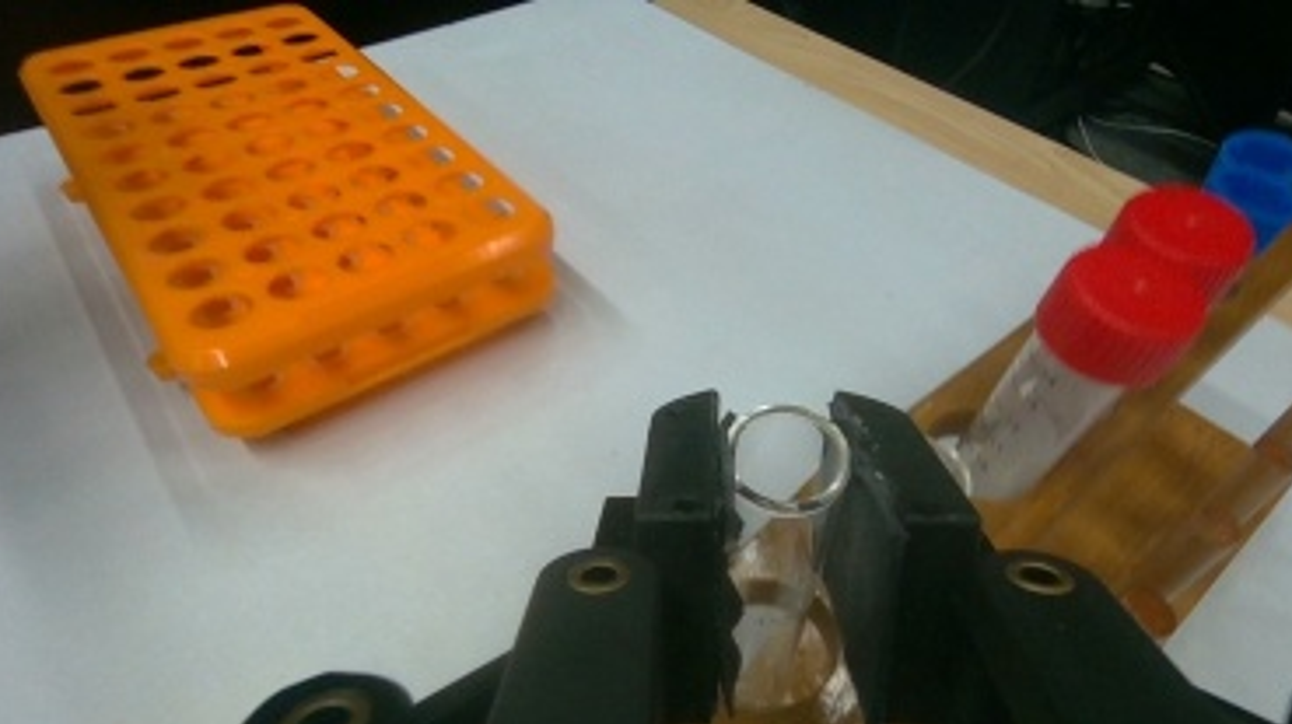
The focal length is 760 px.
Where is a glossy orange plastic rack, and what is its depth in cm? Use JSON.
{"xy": [330, 246], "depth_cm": 24.8}
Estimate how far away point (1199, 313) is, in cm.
10.9
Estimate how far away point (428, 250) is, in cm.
25.0
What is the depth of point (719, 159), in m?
0.384
